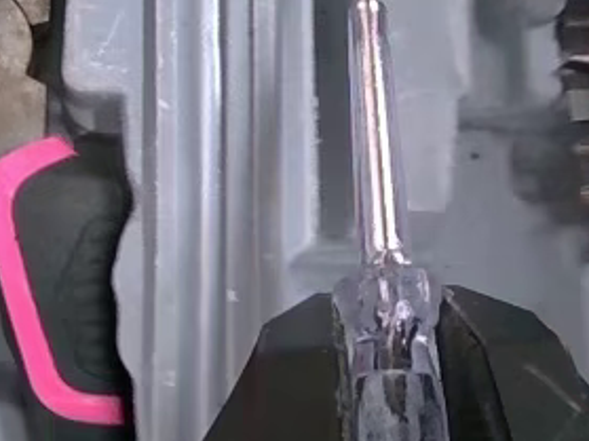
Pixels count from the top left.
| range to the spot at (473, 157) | 140 millimeters |
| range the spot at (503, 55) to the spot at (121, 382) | 82 millimeters |
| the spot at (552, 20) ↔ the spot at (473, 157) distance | 28 millimeters |
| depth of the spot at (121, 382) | 119 millimeters |
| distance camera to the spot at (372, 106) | 112 millimeters |
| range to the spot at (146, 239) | 121 millimeters |
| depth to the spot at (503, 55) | 141 millimeters |
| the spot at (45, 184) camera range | 119 millimeters |
